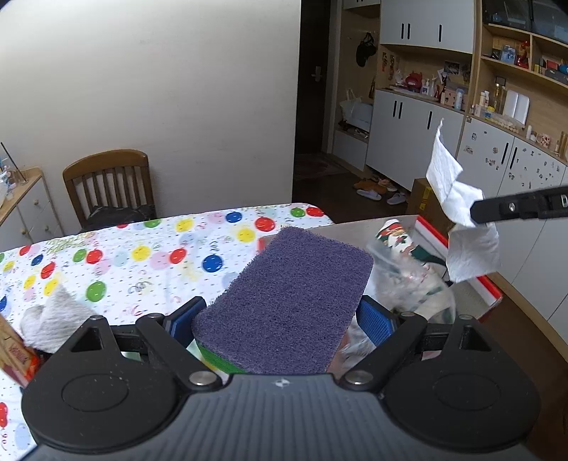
**Question:** For this photo, is the spot at pixel 317,359 or the spot at pixel 109,161 closer to the camera?
**Answer:** the spot at pixel 317,359

**Question:** Report the depth value at the spot at pixel 246,57. In cm, please.
**Answer:** ~96.6 centimeters

**Question:** If I'm looking through this camera, how far away is the spot at pixel 244,153? In cm, please.
**Answer:** ~122.8 centimeters

**Question:** Estimate the camera's range to the spot at pixel 276,162. In cm, please.
**Answer:** ~132.4 centimeters

**Question:** How far is the spot at pixel 101,214 from me, looking through this camera? In cm, please.
**Answer:** ~99.6 centimeters

**Question:** how far away is the spot at pixel 201,149 from the camera in this shot
In cm, please.
**Answer:** ~113.3 centimeters

**Question:** Kindly provide the distance between the spot at pixel 244,153 and the spot at pixel 201,149. In cm, please.
**Answer:** ~21.3 centimeters

